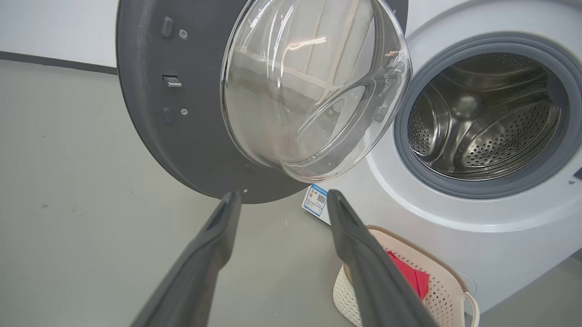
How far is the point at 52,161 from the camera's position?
690 mm

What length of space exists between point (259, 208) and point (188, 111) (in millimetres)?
541

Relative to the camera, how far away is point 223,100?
0.252 metres

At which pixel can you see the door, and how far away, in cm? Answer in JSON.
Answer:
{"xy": [190, 113], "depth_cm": 23.9}

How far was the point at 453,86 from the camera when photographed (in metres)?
0.707

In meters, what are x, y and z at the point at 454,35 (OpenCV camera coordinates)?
(0.305, -0.231, 0.400)

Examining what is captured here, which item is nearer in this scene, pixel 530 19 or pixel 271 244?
pixel 530 19

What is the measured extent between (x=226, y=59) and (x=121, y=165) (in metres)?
0.754

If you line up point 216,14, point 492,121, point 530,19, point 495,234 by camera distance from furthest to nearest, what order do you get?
point 492,121 > point 495,234 > point 530,19 > point 216,14

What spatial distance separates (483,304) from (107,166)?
3.884 ft

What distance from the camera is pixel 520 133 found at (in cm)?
57.7

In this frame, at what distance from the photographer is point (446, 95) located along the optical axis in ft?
2.406

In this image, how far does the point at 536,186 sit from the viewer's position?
16.76 inches

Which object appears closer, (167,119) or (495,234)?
(167,119)

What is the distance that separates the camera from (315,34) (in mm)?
246

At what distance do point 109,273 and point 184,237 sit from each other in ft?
0.566

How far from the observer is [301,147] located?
28.4cm

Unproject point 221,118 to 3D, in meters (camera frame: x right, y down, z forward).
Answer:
(-0.084, -0.048, 0.265)
